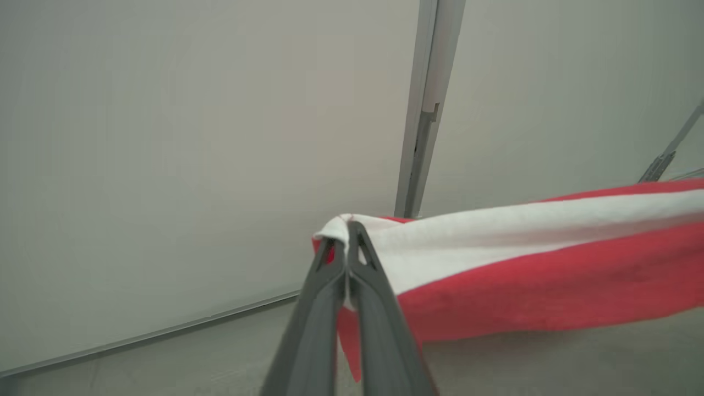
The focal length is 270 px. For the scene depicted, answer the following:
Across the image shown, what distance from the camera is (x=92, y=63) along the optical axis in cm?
25.7

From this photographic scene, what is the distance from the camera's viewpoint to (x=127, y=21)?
0.809 feet

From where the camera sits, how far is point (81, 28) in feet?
0.777

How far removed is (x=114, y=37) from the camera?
25.0cm

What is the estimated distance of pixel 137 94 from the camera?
0.940 ft

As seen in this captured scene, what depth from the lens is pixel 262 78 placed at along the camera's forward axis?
1.054 ft

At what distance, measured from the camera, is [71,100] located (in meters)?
0.268
